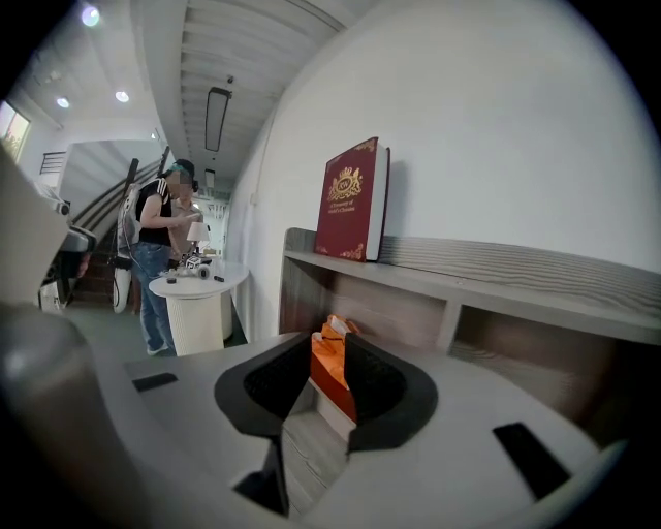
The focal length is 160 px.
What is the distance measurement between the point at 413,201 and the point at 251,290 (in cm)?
119.9

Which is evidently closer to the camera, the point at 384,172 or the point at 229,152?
the point at 384,172

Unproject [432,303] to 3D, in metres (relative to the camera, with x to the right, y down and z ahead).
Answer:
(0.170, 0.069, 0.218)

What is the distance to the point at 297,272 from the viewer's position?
0.36m

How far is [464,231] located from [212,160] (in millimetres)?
4089

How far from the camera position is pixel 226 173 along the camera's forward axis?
10.485 ft

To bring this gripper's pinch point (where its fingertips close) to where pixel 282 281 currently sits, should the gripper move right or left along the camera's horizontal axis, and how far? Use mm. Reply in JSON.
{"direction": "left", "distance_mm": 92}

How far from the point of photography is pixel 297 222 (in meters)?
0.57

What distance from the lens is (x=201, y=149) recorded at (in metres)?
2.05

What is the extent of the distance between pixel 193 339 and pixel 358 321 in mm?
846

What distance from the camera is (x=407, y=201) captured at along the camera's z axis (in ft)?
0.84

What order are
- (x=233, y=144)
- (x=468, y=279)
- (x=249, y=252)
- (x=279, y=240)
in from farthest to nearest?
(x=233, y=144) → (x=249, y=252) → (x=279, y=240) → (x=468, y=279)

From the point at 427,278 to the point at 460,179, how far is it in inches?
7.39

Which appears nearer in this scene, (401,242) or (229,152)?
(401,242)

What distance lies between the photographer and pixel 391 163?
281 millimetres

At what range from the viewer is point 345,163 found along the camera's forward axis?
284 millimetres

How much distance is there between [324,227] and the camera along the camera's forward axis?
0.33 meters

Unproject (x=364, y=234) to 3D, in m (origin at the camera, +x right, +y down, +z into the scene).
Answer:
(0.059, -0.041, 0.239)

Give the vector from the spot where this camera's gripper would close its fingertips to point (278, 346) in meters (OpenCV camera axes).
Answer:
(-0.019, -0.007, -0.031)

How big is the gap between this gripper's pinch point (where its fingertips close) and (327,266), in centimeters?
12.2

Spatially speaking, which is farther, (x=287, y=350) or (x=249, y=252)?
(x=249, y=252)

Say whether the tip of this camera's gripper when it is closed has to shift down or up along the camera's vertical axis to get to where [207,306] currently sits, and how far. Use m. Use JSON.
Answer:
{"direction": "down", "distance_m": 0.174}

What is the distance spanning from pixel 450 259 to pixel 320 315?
0.34 metres

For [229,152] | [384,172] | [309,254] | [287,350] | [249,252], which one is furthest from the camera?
[229,152]

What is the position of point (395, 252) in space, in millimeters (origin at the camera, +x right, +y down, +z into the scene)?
(121, -13, 262)

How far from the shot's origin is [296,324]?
376mm

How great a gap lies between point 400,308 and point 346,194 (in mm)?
232
